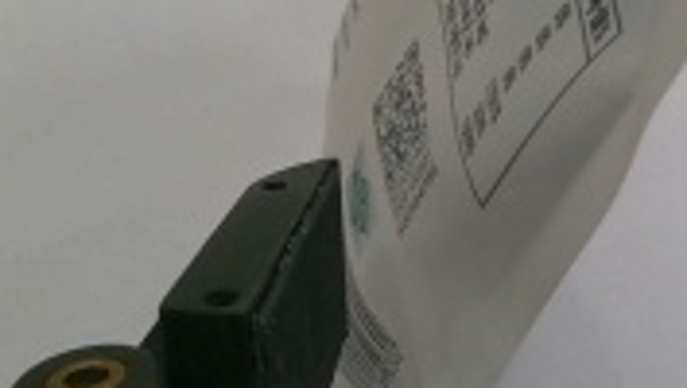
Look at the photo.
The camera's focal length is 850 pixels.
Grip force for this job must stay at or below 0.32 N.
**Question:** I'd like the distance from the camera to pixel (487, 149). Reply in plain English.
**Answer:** Close to 8.4 cm.

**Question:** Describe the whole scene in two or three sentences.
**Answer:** A black, angular part, likely the gripper's jaw, rises from the lower left and meets a whitish, curved packet with dark printing. A round piece with a brass-coloured ring sits in the bottom left corner. The background is plain and pale grey, and the image is somewhat blurry.

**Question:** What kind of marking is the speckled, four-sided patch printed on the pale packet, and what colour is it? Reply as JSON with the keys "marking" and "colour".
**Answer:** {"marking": "2D matrix code, like a QR code", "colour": "dark grey"}

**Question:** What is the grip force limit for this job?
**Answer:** 0.32 N

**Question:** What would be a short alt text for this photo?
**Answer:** Black gripper part against a printed white packet

